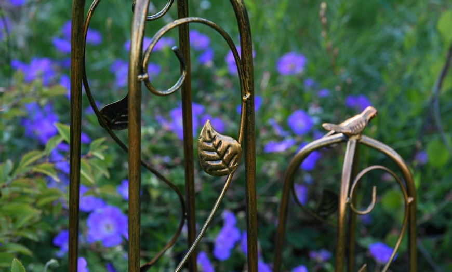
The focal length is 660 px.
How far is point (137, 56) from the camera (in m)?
0.65
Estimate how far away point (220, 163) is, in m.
0.71
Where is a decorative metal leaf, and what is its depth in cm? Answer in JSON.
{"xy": [217, 152], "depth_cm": 71.1}
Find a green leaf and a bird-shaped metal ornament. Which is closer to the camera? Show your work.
Green leaf: at (28, 160), depth ≈ 90.8 cm
Bird-shaped metal ornament: at (353, 123), depth ≈ 82.0 cm
Depths: 82.0 < 90.8
Closer: bird-shaped metal ornament
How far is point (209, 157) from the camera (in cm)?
71.0
